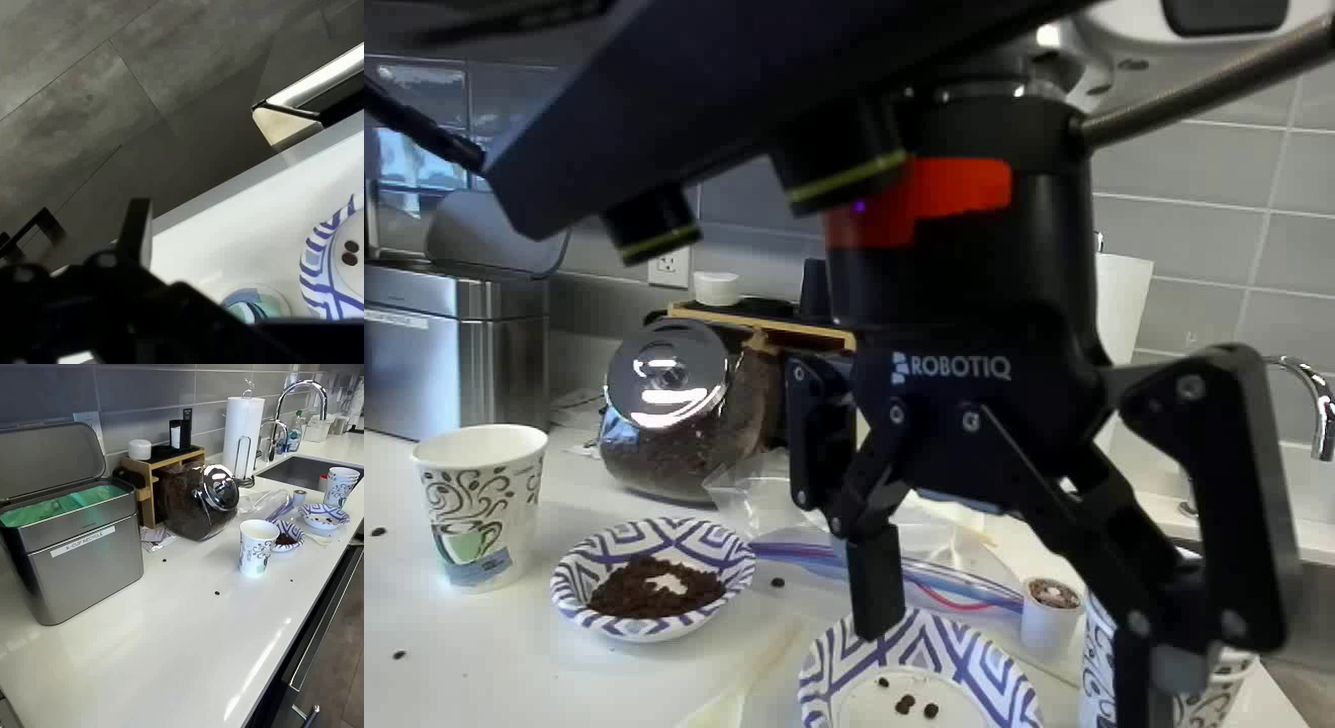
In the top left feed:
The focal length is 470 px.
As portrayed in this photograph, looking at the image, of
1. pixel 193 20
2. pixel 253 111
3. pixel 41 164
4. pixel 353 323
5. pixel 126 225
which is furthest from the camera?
pixel 41 164

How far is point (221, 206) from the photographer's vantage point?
0.37 meters

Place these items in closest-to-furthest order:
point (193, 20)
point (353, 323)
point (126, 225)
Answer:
1. point (353, 323)
2. point (126, 225)
3. point (193, 20)

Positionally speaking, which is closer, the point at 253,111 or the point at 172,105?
the point at 253,111

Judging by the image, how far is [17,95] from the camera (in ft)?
4.80

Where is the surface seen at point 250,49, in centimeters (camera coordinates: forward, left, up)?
(124.1, -18.5, 35.7)

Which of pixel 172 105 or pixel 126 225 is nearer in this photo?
pixel 126 225

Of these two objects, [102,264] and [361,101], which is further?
[361,101]

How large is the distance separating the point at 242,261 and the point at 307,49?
0.701 feet

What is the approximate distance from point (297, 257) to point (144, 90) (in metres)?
1.06

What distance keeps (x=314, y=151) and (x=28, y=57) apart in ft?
4.08

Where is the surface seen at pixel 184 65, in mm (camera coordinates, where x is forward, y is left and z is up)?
(1300, -7, 330)

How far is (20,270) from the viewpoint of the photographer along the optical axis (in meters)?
0.11

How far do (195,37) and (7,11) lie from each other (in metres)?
0.56

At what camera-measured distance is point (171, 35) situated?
4.174 ft

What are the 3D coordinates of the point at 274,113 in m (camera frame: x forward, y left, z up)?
(0.380, -0.076, 0.057)

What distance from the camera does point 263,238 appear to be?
0.38m

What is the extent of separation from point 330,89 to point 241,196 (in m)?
0.11

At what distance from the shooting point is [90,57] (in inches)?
53.32

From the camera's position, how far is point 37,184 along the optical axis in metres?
1.59

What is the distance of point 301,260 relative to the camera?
33.8 cm

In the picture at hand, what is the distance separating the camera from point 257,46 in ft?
4.05

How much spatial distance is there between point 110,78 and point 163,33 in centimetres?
21.2
